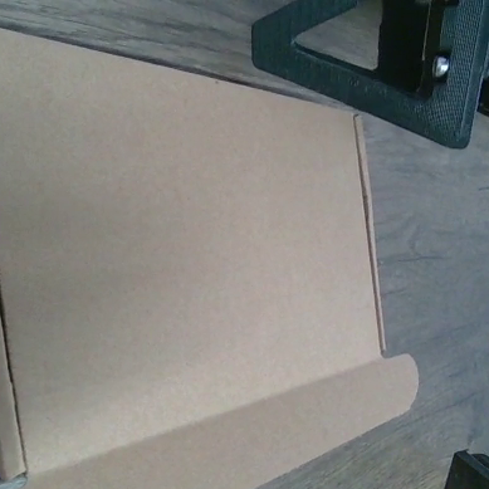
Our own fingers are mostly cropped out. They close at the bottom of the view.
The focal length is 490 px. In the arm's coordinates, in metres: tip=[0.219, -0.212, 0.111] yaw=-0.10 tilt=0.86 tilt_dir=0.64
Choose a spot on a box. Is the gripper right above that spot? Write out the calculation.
Box: at (160, 225)
Where the gripper would land: (69, 439)
Offset right in the image ≈ 0.032 m
Offset up in the image ≈ 0.072 m
Image right, in the arm's axes = (cos(yaw), sin(yaw)) = (cos(-0.10), sin(-0.10)) = (0.995, -0.100)
Image up, in the arm's axes = (-sin(yaw), cos(yaw)) = (0.100, 0.995)
Move = offset right · image right + offset up · image up = 0.032 · (0.995, -0.100) + 0.072 · (0.100, 0.995) = (0.039, 0.068) m
New position = tip + move = (0.219, -0.212) + (0.039, 0.068) = (0.258, -0.144) m
Length of the move = √(0.039² + 0.068²) = 0.078 m
Lined up (within 0.02 m)? 0.078 ≥ 0.02, so no
